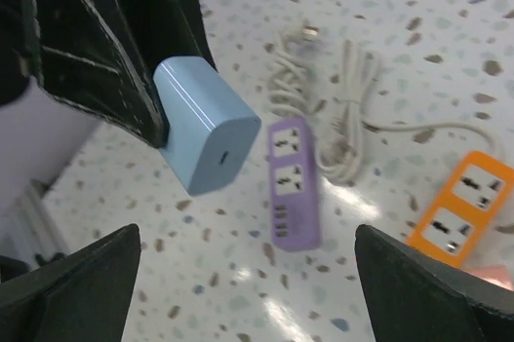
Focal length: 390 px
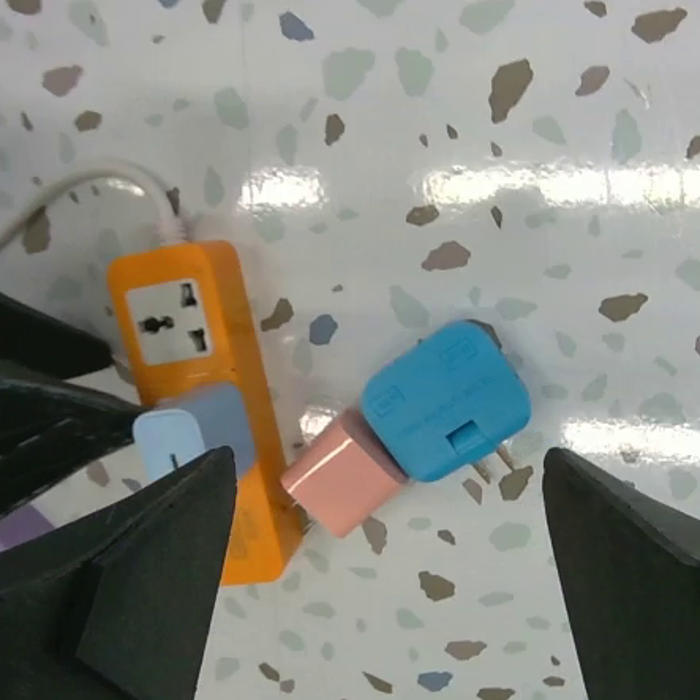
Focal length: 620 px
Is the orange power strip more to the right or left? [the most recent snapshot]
left
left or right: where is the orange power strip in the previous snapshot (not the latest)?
right
